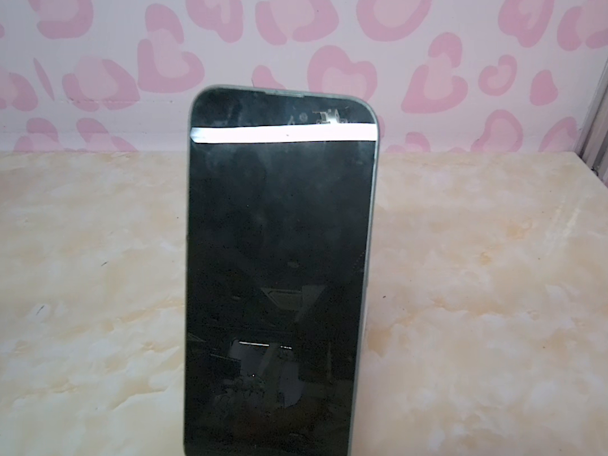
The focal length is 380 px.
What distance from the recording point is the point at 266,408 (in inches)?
6.10

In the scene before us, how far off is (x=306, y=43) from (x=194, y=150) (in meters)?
0.297

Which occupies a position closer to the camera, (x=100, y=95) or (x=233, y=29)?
(x=233, y=29)

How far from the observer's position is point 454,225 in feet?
1.022

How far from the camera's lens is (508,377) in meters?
0.198

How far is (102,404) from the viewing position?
0.707 feet

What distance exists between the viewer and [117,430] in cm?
20.3

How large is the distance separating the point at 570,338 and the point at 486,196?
0.521ft

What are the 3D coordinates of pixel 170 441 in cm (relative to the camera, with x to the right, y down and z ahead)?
(-6.6, 10.2, 19.5)

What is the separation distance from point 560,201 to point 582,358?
17.4 centimetres

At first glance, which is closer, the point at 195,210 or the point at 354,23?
the point at 195,210

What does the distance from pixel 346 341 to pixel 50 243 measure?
0.922 feet

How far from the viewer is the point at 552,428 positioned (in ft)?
0.566

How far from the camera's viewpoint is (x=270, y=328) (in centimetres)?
15.2

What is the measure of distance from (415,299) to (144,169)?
30.2 centimetres

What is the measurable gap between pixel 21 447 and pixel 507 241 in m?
0.330

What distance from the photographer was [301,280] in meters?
0.147

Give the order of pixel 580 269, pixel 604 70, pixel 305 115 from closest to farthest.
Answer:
pixel 305 115 < pixel 580 269 < pixel 604 70

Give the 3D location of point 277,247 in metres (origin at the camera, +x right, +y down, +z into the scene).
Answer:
(-0.009, 0.007, 0.149)

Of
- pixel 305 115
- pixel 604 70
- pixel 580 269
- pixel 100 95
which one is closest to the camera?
pixel 305 115

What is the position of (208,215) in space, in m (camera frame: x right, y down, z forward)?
(-0.035, -0.004, 0.154)

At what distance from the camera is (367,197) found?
0.139m
